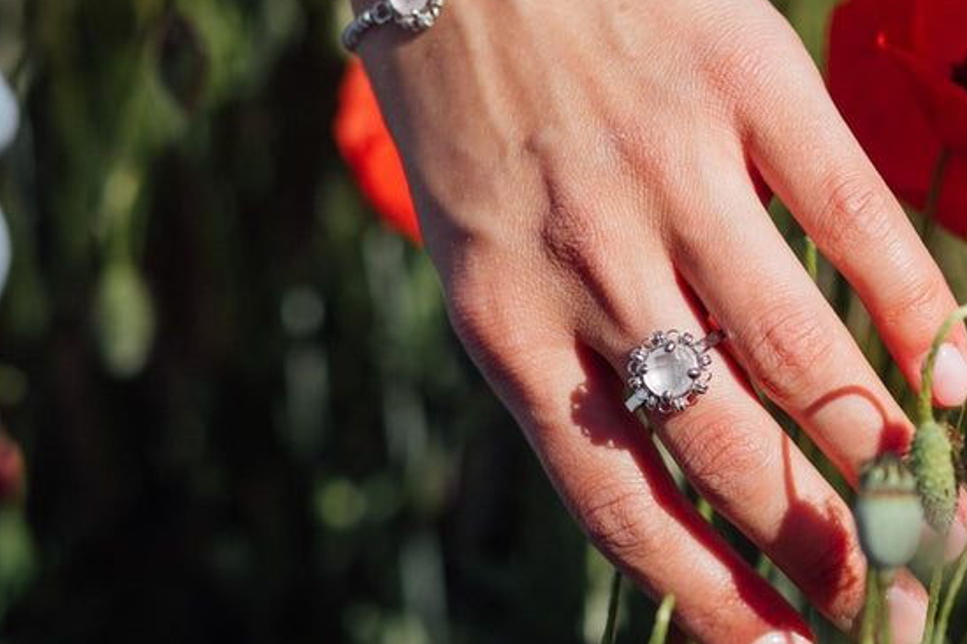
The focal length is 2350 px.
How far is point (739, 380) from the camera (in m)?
0.432
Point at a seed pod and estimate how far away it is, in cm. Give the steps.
Pixel: (934, 474)
Edge pixels: (929, 421), (941, 534)
Span in the image = √((941 - 929)² + (534 - 421)²) = 114 px
True span ≈ 1.9 cm
Distance = focal length · true span / span in the image = 2350 · 1.9 / 114 = 39.2 cm
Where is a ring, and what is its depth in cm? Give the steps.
Pixel: (670, 370)
Edge pixels: (626, 402), (723, 333)
Span in the image = √((723 - 626)² + (402 - 333)²) = 119 px
True span ≈ 2.1 cm
Distance = focal length · true span / span in the image = 2350 · 2.1 / 119 = 41.5 cm
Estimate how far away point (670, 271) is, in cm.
42.9
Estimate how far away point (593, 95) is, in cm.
43.5
